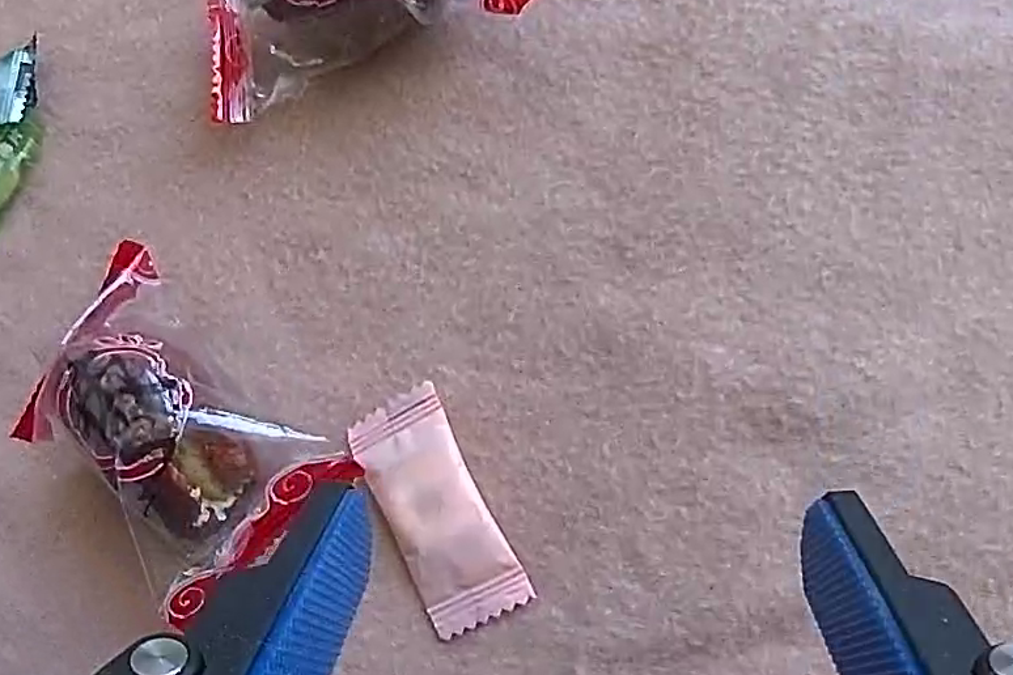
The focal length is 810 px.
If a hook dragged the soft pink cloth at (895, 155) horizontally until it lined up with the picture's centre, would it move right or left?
Left
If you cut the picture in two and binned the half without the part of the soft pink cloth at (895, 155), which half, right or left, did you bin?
Left
